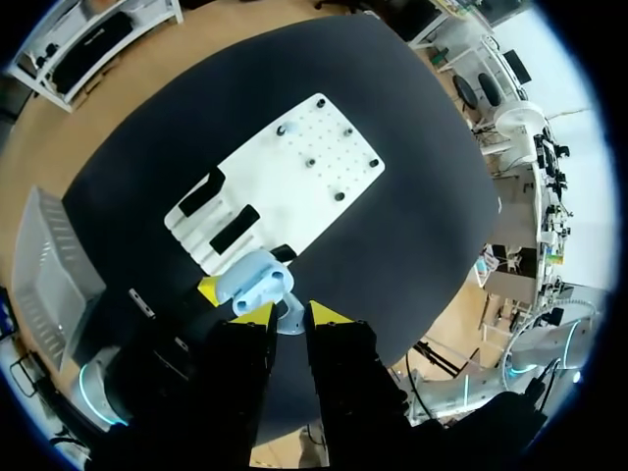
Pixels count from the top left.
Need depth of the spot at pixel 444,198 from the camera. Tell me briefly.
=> 13.5 inches from the camera.
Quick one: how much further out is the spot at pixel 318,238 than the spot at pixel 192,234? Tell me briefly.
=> The spot at pixel 318,238 is farther by 1.6 inches.
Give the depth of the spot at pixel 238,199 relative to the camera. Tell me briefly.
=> 10.1 inches or so.
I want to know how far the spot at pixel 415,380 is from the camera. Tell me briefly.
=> Roughly 15.3 inches.
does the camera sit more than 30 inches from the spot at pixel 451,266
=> No.
